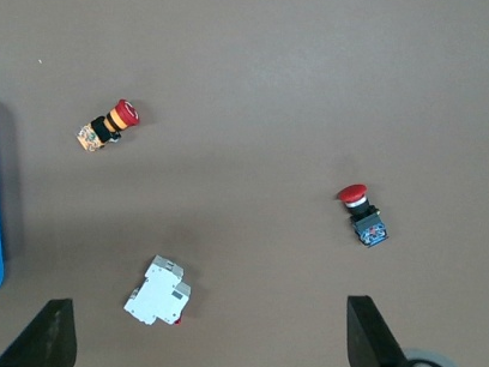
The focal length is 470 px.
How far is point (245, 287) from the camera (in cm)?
64.2
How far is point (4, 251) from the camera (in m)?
0.634
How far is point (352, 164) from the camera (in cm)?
63.0
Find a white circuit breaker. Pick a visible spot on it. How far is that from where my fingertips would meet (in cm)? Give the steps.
Where the fingertips would meet: pixel (210, 306), depth ~ 16.4 cm
White circuit breaker: pixel (162, 296), depth ~ 60.5 cm
Ahead = object depth - fingertip depth = 60.5 - 16.4 = 44.1 cm
Right of the fingertips ~ -9.2 cm
Down from the fingertips ~ 14.9 cm
Distance = sqrt(ahead**2 + right**2 + down**2) = sqrt(44.1**2 + (-9.2)**2 + 14.9**2) = 47.4 cm
